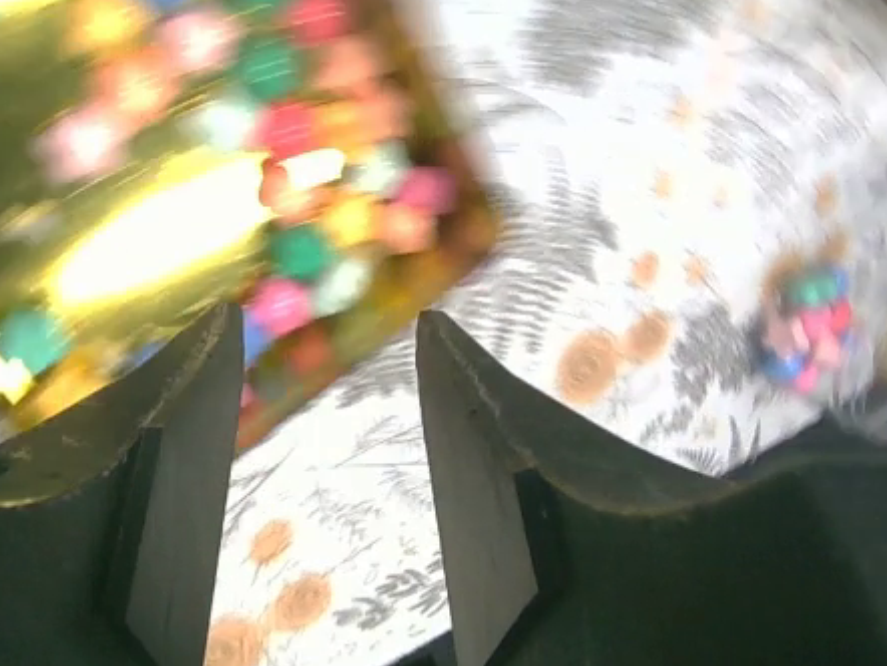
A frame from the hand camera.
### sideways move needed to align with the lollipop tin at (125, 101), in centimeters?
Left: 6.6 cm.

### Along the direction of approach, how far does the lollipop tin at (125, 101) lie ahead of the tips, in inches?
About 4.3 in.

